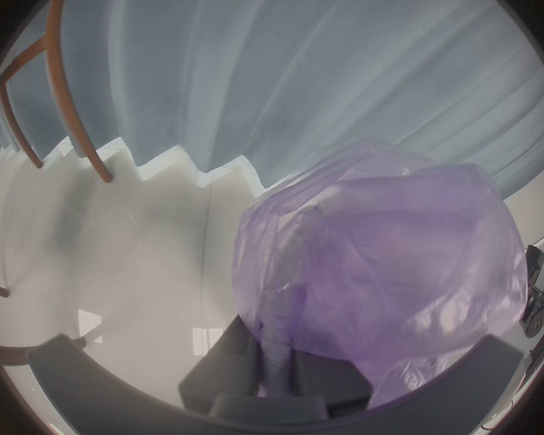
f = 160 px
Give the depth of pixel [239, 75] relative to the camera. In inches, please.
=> 7.6 inches.
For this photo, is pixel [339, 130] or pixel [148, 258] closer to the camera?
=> Pixel [148, 258].
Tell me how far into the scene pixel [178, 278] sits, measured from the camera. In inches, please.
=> 12.5 inches.
